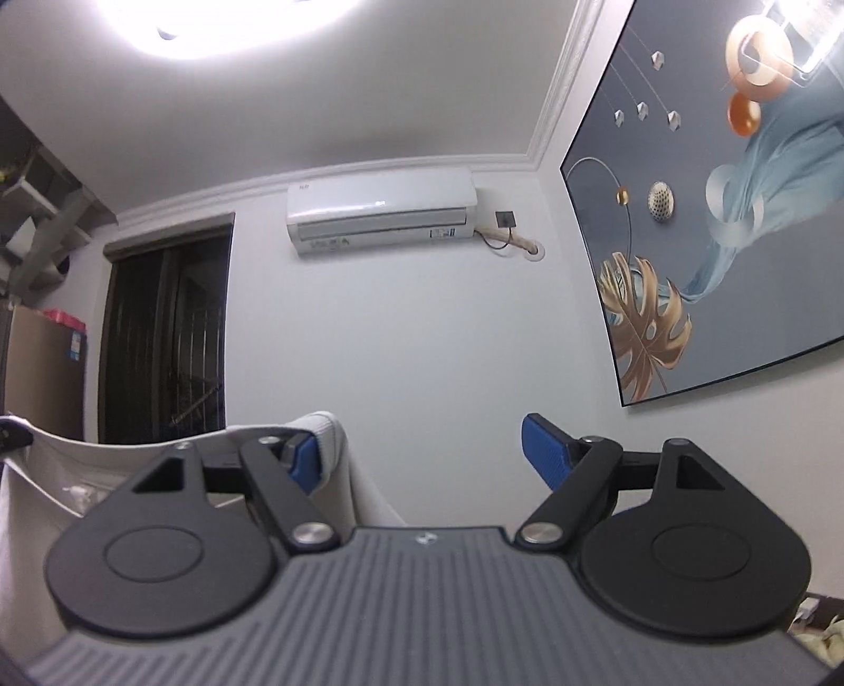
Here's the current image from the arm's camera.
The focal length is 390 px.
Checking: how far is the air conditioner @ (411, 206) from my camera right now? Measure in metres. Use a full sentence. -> Relative to the camera, the air conditioner @ (411, 206) sits at a depth of 1.559 metres.
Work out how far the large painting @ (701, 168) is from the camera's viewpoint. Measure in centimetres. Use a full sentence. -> The large painting @ (701, 168) appears at a camera distance of 71.0 centimetres.
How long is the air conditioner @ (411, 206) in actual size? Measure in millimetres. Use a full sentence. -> The maximum extent of the air conditioner @ (411, 206) is roughly 796 millimetres.
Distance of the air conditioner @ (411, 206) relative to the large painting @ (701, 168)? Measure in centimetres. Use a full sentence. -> The large painting @ (701, 168) and the air conditioner @ (411, 206) are 111.9 centimetres apart.
